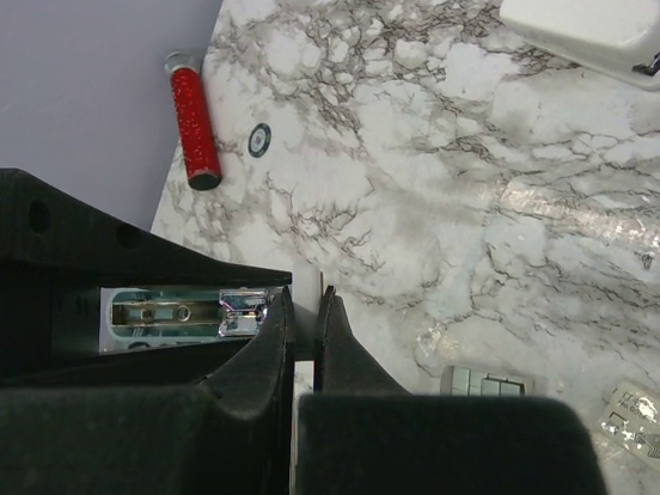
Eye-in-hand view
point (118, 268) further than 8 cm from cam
yes

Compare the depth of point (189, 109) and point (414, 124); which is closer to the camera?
point (414, 124)

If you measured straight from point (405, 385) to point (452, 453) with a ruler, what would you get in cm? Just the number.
33.2

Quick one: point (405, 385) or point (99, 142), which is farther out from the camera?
point (99, 142)

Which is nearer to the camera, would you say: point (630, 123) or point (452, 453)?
point (452, 453)

